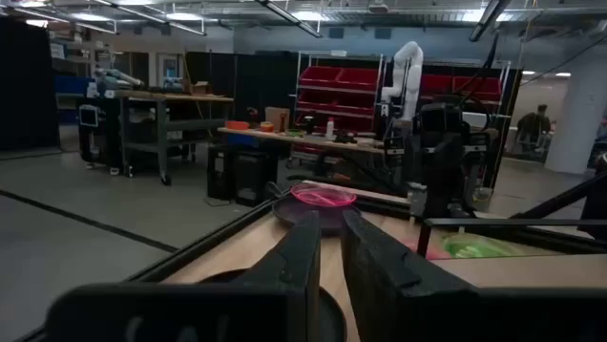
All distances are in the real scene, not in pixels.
Length of the straight line joining the point at (16, 311) and the point at (54, 240)?
0.80 metres
How much distance separates the camera from the point at (428, 85)?
4.06 metres
whats closer to the camera the point at (61, 66) or the point at (54, 240)
the point at (54, 240)
Say the depth of the point at (297, 109).
4.67 metres
Could you estimate how far the point at (281, 22) is from the camera?
5.35 metres
